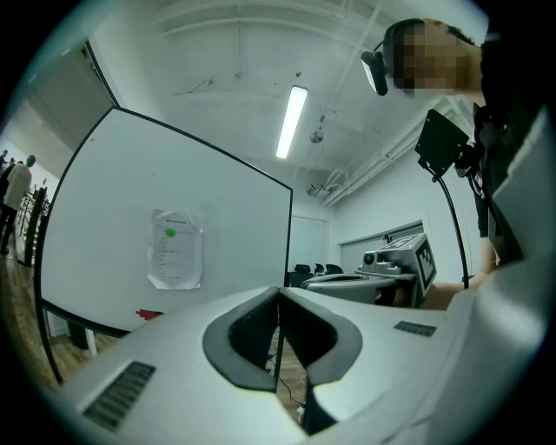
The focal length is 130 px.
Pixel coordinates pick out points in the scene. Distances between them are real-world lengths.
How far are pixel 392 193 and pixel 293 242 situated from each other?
230.7cm

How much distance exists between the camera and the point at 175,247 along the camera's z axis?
1.342 ft

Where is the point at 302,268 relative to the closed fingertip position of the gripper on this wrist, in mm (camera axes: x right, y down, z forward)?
(462, 843, 2240)

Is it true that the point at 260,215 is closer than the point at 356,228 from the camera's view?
Yes

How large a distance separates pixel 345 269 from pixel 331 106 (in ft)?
11.261

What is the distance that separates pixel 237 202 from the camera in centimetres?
62.3

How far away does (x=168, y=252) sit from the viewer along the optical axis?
388 millimetres

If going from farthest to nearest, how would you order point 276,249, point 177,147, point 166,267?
point 276,249, point 177,147, point 166,267

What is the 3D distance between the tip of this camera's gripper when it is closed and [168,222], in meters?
0.512

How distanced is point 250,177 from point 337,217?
335.0cm

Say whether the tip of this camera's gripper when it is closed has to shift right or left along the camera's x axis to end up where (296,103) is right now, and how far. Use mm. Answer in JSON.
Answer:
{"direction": "right", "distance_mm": 214}

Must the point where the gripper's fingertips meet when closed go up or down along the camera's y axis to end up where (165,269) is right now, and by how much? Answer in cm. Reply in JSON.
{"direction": "down", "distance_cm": 12.1}

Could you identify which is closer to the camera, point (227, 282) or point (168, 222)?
point (168, 222)

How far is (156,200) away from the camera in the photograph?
38.7 centimetres

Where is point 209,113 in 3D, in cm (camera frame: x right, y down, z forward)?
(-129.9, -206.9, 192.8)

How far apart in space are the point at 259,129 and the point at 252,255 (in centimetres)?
263.3

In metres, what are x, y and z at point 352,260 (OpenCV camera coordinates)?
(1.785, 0.938, 2.827)

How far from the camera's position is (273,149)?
2.800 m

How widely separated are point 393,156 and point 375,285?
2494mm

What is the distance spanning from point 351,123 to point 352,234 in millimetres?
2363

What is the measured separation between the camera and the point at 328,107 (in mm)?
1500

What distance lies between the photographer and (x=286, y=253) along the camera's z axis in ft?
2.552

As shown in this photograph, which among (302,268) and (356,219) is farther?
(356,219)

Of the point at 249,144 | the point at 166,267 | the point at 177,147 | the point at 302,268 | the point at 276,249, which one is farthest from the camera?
the point at 249,144

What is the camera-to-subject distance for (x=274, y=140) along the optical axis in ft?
8.347

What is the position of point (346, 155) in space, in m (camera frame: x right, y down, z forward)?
(1.549, -1.496, 2.590)

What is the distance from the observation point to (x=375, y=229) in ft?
7.440
